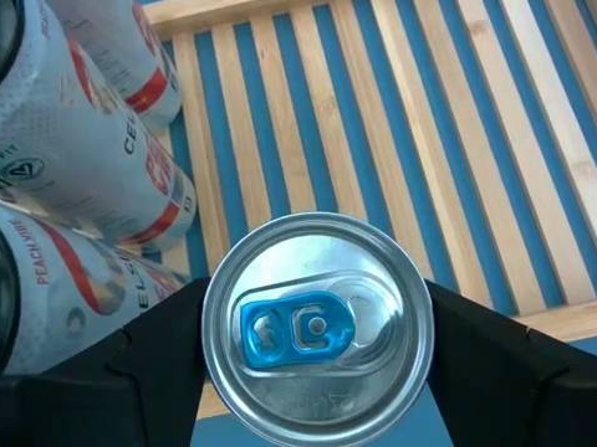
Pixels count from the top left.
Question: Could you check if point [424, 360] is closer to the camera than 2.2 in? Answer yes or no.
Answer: No

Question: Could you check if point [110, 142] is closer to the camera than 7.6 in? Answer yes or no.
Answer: Yes

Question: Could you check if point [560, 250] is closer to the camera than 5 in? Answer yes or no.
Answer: No

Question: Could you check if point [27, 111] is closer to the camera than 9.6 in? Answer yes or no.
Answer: Yes

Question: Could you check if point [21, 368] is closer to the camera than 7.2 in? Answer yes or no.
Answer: Yes

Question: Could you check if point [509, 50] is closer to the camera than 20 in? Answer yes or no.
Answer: Yes

